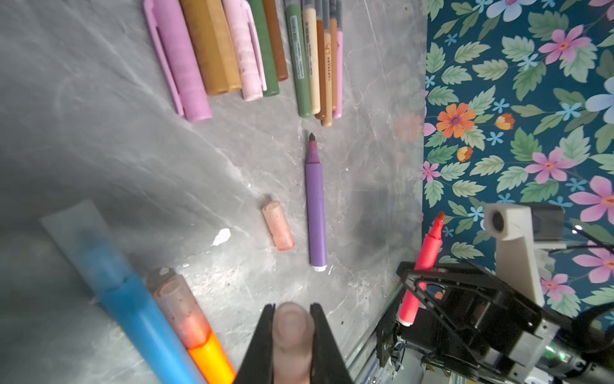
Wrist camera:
Are the camera and the translucent cap at pixel column 292, row 329 more than 36 millimeters apart? (Y/N) -> Y
Quick one: how much further out is the surface at column 259, row 219 than the surface at column 145, row 187 (mm)? Roughly is fine. Digits only. -> 56
How far does the surface at column 527, row 152 lie from the point of view of this shot (mm)? Roughly is fine. Digits only. -> 517
